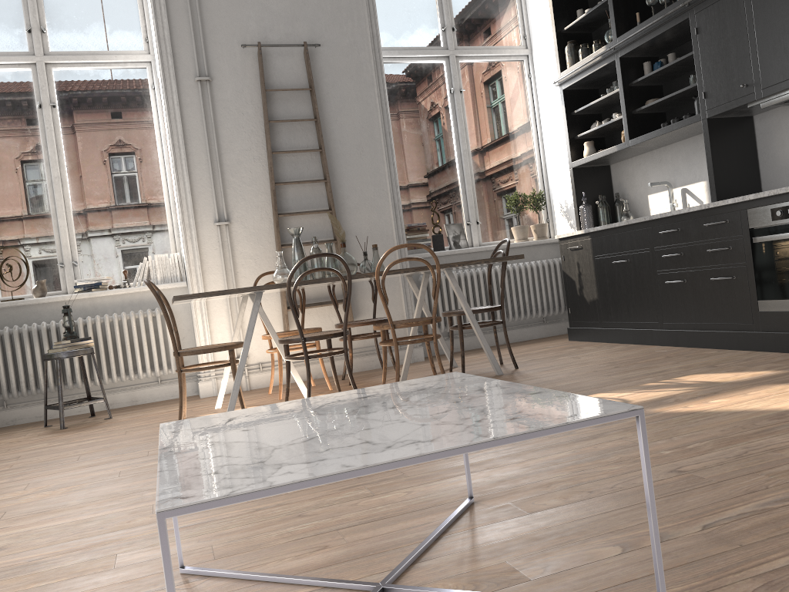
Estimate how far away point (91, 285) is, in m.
5.479
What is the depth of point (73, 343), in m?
4.926
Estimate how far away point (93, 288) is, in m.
5.480
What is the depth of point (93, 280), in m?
5.494
